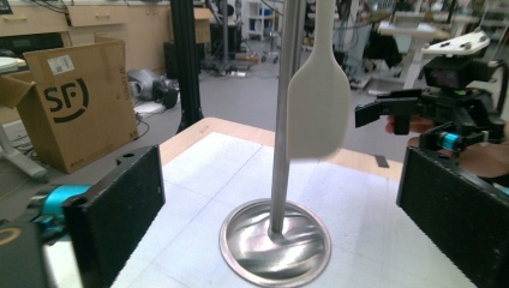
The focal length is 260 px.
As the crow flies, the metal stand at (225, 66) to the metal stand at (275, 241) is 341.7 centimeters.
